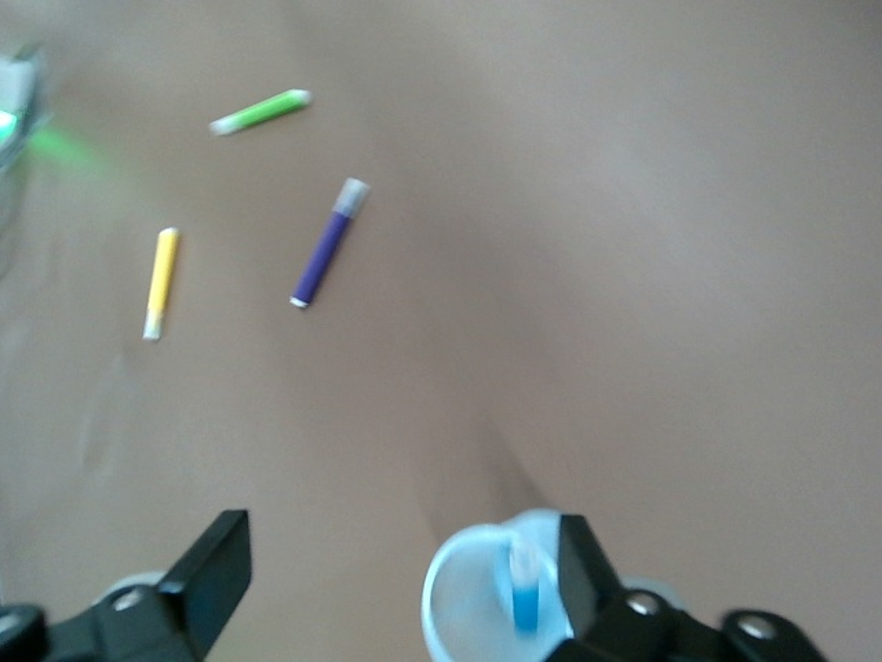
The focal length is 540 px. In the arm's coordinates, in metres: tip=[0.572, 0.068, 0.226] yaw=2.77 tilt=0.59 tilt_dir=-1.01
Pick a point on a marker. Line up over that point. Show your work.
Marker: at (353, 193)
Where the gripper would land: (589, 484)
Offset right in the picture ≈ -0.200 m
Offset up in the picture ≈ 0.261 m
Picture right, in the arm's axes = (cos(yaw), sin(yaw)) = (cos(2.77), sin(2.77)) = (-0.932, 0.363)
Picture up, in the arm's axes = (-sin(yaw), cos(yaw)) = (-0.363, -0.932)
Move = offset right * picture right + offset up * picture up = -0.200 * (-0.932, 0.363) + 0.261 * (-0.363, -0.932) = (0.092, -0.316) m
Goal = tip + move = (0.572, 0.068) + (0.092, -0.316) = (0.664, -0.248) m
Length of the move = sqrt(0.092^2 + (-0.316)^2) = 0.329 m
Already lined up (within 0.02 m)? 0.329 >= 0.02, so no
